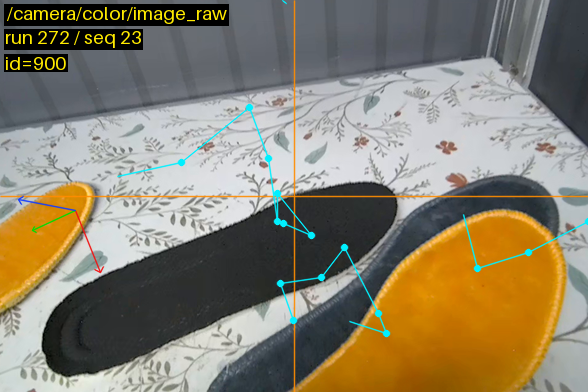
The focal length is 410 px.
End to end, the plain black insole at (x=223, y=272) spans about 0.235 m.
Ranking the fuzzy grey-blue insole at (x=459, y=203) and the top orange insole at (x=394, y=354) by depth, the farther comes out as the fuzzy grey-blue insole.
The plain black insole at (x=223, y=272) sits 0.266 m from the camera.
